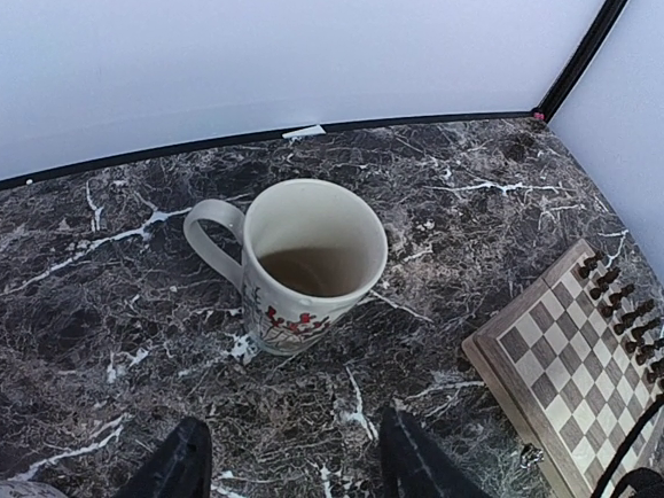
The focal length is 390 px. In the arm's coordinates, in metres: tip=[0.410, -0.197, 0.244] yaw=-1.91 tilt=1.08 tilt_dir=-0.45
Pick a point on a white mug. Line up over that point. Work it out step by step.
White mug: at (311, 239)
Spot straight below the gripper: (240, 465)
Error right in the image ≈ 0.041 m
Error up in the image ≈ 0.162 m
Image right, in the arm's axes = (cos(yaw), sin(yaw)) = (cos(-1.91), sin(-1.91)) = (-0.333, -0.943)
Image up, in the arm's axes = (-sin(yaw), cos(yaw)) = (0.943, -0.333)
Move = error right · image right + error up · image up = 0.041 · (-0.333, -0.943) + 0.162 · (0.943, -0.333) = (0.139, -0.093) m
Goal = tip + move = (0.410, -0.197) + (0.139, -0.093) = (0.549, -0.290) m
Length of the move = √(0.139² + (-0.093)²) = 0.167 m
Lined up to begin with (within 0.02 m)? 0.167 ≥ 0.02, so no
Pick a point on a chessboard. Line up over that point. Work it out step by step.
Chessboard: at (551, 357)
Spot straight below the gripper: (240, 465)
Error right in the image ≈ 0.321 m
Error up in the image ≈ 0.078 m
Image right, in the arm's axes = (cos(yaw), sin(yaw)) = (cos(-1.91), sin(-1.91)) = (-0.333, -0.943)
Image up, in the arm's axes = (-sin(yaw), cos(yaw)) = (0.943, -0.333)
Move = error right · image right + error up · image up = 0.321 · (-0.333, -0.943) + 0.078 · (0.943, -0.333) = (-0.033, -0.329) m
Goal = tip + move = (0.410, -0.197) + (-0.033, -0.329) = (0.377, -0.526) m
Length of the move = √((-0.033)² + (-0.329)²) = 0.331 m
Lined up to begin with (within 0.02 m)? 0.331 ≥ 0.02, so no
